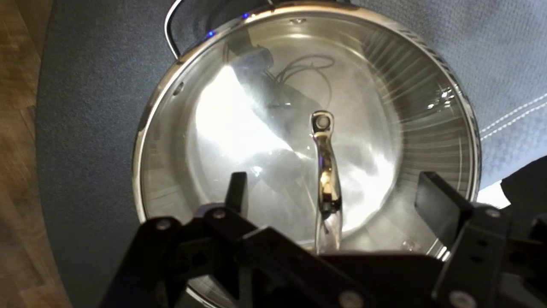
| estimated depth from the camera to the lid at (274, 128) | 31.6cm |
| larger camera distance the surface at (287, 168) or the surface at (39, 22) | The surface at (39, 22) |
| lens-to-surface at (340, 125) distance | 31.6cm |
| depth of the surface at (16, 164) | 124.5cm |
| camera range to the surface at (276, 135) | 31.8cm |
